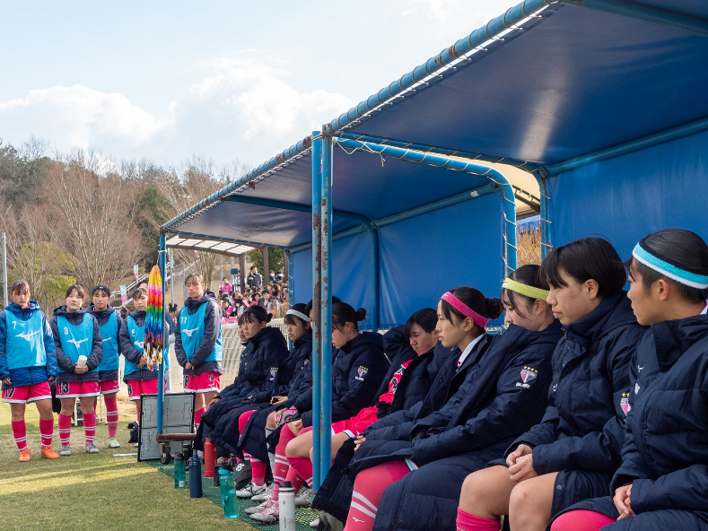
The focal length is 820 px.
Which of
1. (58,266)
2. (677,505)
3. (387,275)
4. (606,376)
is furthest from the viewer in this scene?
(58,266)

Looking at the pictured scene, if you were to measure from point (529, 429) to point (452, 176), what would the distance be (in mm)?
2506

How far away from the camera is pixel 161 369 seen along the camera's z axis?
7.47 meters

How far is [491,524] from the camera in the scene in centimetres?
301

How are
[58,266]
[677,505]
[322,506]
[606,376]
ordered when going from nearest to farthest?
[677,505] < [606,376] < [322,506] < [58,266]

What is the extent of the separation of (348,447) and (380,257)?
120 inches

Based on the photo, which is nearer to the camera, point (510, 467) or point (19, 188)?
point (510, 467)

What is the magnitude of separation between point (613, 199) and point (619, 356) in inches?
72.7

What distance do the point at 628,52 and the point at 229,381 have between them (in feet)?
43.4

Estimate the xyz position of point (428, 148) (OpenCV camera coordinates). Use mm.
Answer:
(421, -673, 4836)

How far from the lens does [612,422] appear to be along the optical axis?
2.82 meters

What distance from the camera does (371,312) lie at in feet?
23.2

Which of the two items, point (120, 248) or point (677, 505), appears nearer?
point (677, 505)

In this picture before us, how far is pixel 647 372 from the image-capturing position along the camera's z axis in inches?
105

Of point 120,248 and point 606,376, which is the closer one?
point 606,376

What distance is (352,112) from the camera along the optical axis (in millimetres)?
4161

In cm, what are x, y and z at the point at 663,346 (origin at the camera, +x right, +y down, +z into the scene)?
(96, 26, 267)

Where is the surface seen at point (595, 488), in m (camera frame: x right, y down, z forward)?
(0.79, 0.73, 2.76)

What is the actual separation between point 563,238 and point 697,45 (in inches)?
71.1

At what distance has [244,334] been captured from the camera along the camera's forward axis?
6.95 metres

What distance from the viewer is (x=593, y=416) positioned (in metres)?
2.94

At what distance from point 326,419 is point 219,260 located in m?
26.7

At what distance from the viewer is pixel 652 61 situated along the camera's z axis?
3402mm
